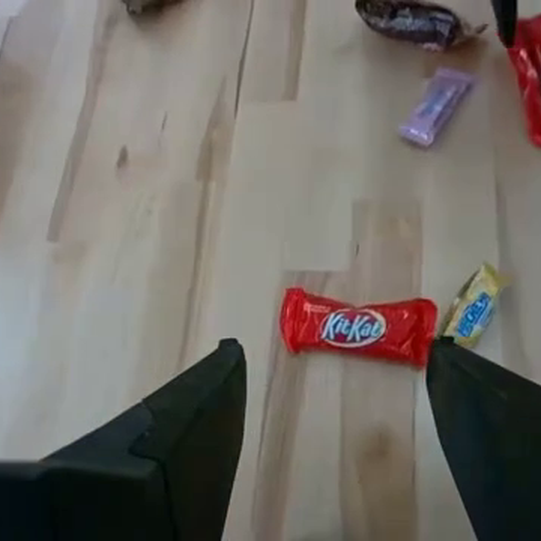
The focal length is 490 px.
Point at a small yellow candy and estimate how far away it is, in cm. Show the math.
Location: (475, 305)
Opposite edges: (456, 298), (491, 315)
Size in pixels = √((491 − 456)² + (315 − 298)²) = 39 px
True size ≈ 2.1 cm
Distance = focal length × true size ÷ size in pixels = 490 × 2.1 ÷ 39 = 26.4 cm
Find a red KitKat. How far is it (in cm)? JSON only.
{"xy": [358, 326], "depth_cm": 26.7}
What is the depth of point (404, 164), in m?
0.31
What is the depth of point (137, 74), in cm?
38.2
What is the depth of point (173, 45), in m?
0.39
